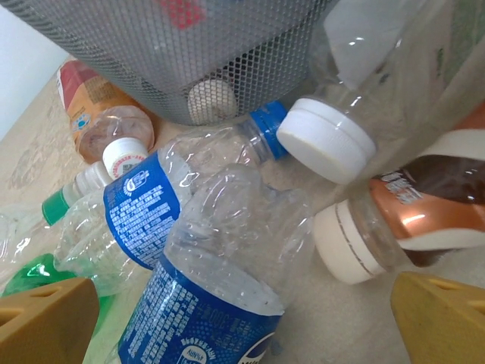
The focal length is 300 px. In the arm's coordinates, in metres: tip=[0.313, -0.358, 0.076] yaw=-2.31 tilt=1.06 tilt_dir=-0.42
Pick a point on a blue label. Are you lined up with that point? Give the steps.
Blue label: at (203, 309)
Going straight down, the gripper lands at: (253, 292)
Gap right in the image ≈ -0.014 m
Gap up in the image ≈ -0.006 m
Image right, in the arm's axes = (cos(yaw), sin(yaw)) = (cos(-2.31), sin(-2.31)) = (-0.674, -0.739)
Image up, in the arm's axes = (-sin(yaw), cos(yaw)) = (0.739, -0.674)
Move = gap right × image right + gap up × image up = -0.014 × (-0.674, -0.739) + (-0.006) × (0.739, -0.674) = (0.005, 0.014) m
New position = tip + move = (0.313, -0.358) + (0.005, 0.014) = (0.318, -0.344) m
Length of the move = √(0.005² + 0.014²) = 0.015 m
Lined up (within 0.02 m)? 0.015 < 0.02, so yes
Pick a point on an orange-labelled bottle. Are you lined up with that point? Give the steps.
Orange-labelled bottle: at (91, 107)
Going straight down, the gripper lands at: (253, 292)
Gap right in the image ≈ -0.124 m
Gap up in the image ≈ 0.133 m
Image right, in the arm's axes = (cos(yaw), sin(yaw)) = (cos(-2.31), sin(-2.31)) = (-0.674, -0.739)
Image up, in the arm's axes = (-sin(yaw), cos(yaw)) = (0.739, -0.674)
Move = gap right × image right + gap up × image up = -0.124 × (-0.674, -0.739) + 0.133 × (0.739, -0.674) = (0.182, 0.002) m
New position = tip + move = (0.313, -0.358) + (0.182, 0.002) = (0.495, -0.356) m
Length of the move = √(0.182² + 0.002²) = 0.182 m
Lined up (within 0.02 m)? 0.182 ≥ 0.02, so no
